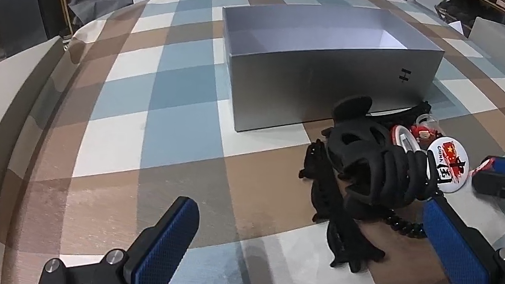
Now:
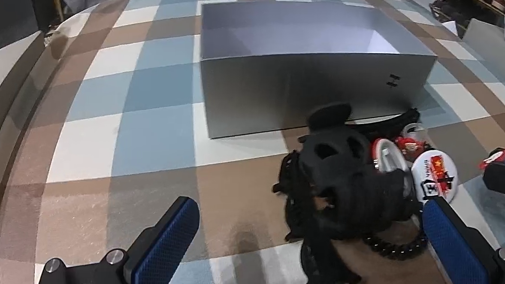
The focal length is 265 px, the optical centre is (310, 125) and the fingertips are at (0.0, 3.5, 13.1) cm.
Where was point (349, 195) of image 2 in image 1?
[379, 170]
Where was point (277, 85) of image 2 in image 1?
[299, 81]
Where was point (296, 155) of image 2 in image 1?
[320, 143]
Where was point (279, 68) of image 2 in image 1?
[302, 64]
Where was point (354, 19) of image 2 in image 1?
[364, 20]
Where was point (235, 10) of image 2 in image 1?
[255, 12]
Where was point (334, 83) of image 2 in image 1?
[352, 77]
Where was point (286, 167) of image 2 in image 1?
[311, 155]
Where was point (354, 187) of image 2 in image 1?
[383, 162]
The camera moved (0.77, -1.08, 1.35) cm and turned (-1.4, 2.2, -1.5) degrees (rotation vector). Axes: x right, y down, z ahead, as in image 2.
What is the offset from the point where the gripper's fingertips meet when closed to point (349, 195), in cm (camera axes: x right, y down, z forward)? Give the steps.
Match in image 1: (379, 170)
Lens distortion: small
Without the rotation = (379, 170) rotated by (1.4, -2.2, 1.5) degrees = (367, 165)
Disparity in y = 165 − 195 = -30 px
Pixels from centre = 165 − 125 = 40 px
Depth = (focal length × move down − pixels from centre × move ahead) ÷ disparity = (265 × (-1.08) − 40 × 1.35) ÷ (-30) = (-286.2 − 54) ÷ (-30) = -340.2 ÷ (-30) = 11.3 cm
Right of the camera = (x − centre x) × depth ÷ focal length = (349 − 310) × 11.3 ÷ 265 = 1.7 cm
Down from the camera = (y − centre y) × depth ÷ focal length = (195 − 125) × 11.3 ÷ 265 = 3.0 cm
Offset = (right, down, depth) − fingertips = (1.7, 3.0, 11.3) − (0.0, 3.5, 13.1) = (1.7, -0.5, -1.8) cm
Between the fingers? yes
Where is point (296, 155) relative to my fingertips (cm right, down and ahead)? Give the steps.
Match in image 1: (320, 143)
Lens distortion: small
Without the rotation = (320, 143) rotated by (1.4, -2.2, 1.5) degrees = (309, 137)
Disparity in y = 137 − 155 = -18 px
Pixels from centre = 137 − 125 = 12 px
Depth = (focal length × move down − pixels from centre × move ahead) ÷ disparity = (265 × (-1.08) − 12 × 1.35) ÷ (-18) = (-286.2 − 16.2) ÷ (-18) = -302.4 ÷ (-18) = 16.8 cm
Right of the camera = (x − centre x) × depth ÷ focal length = (296 − 310) × 16.8 ÷ 265 = -0.9 cm
Down from the camera = (y − centre y) × depth ÷ focal length = (155 − 125) × 16.8 ÷ 265 = 1.9 cm
Offset = (right, down, depth) − fingertips = (-0.9, 1.9, 16.8) − (0.0, 3.5, 13.1) = (-0.9, -1.6, 3.7) cm
Between the fingers? no
